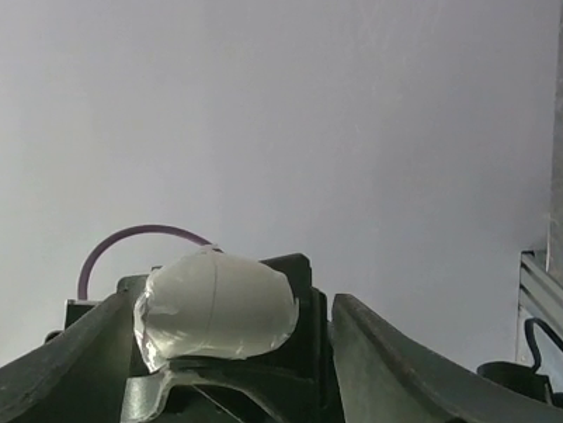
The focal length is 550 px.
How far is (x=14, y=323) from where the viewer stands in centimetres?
82.1

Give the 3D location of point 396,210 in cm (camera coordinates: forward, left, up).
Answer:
(73.3, -15.0, 0.2)

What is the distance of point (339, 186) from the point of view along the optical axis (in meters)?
0.731

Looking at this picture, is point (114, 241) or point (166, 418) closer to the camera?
point (166, 418)

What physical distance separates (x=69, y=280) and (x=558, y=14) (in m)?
0.728

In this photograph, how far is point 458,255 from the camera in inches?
29.17

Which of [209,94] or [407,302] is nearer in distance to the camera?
[209,94]

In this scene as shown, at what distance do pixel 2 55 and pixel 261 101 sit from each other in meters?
0.361

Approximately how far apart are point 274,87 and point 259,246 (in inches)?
8.43

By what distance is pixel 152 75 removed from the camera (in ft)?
2.343

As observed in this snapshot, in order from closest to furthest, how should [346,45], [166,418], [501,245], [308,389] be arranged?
[308,389] < [166,418] < [346,45] < [501,245]

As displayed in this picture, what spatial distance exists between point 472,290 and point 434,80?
281 mm

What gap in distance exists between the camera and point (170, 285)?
0.433 feet

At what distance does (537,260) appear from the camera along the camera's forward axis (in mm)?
693

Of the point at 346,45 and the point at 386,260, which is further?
the point at 386,260

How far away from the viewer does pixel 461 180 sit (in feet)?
2.351

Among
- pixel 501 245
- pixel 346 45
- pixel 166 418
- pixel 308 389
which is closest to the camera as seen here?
pixel 308 389

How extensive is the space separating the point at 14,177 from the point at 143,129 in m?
0.209

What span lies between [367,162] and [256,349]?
600mm

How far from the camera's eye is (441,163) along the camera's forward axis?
714 mm

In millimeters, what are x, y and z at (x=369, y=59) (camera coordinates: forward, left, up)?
(690, -108, 187)

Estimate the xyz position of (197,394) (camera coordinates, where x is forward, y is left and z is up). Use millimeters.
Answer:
(227, 35, -77)

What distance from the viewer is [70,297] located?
2.632 ft
